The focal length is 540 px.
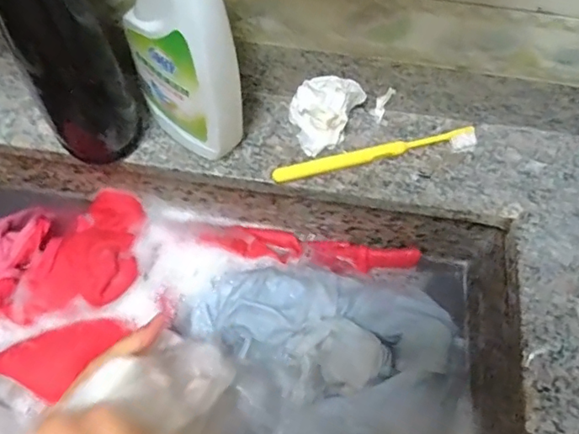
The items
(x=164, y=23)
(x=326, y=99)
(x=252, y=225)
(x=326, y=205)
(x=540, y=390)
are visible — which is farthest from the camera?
(x=252, y=225)

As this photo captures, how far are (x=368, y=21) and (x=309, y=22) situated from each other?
0.145 feet

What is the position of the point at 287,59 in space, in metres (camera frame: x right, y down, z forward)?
(-0.002, -0.129, 0.444)

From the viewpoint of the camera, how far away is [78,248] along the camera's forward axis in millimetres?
493

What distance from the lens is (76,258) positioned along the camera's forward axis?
488mm

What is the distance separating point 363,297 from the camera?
0.53 metres

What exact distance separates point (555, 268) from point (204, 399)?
28.7cm

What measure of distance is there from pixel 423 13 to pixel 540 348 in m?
0.26

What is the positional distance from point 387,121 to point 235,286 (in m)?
0.20

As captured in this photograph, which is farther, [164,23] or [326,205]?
[326,205]

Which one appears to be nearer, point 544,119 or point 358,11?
point 358,11

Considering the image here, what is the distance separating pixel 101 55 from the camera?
0.39m

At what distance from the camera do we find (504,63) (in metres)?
0.42

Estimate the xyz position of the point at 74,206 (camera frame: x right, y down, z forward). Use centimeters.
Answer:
(-21.9, -1.1, 55.3)

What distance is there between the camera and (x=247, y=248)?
52.1 cm

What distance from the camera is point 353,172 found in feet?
1.49

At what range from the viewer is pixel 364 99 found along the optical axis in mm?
466

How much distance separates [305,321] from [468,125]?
221 mm

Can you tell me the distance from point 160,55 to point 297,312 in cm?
24.7

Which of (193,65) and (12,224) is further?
(12,224)

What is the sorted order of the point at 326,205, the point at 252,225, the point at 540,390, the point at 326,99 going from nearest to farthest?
the point at 540,390
the point at 326,99
the point at 326,205
the point at 252,225

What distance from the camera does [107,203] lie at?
1.707 feet

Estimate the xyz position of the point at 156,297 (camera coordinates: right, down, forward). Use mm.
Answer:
(-123, 74, 503)
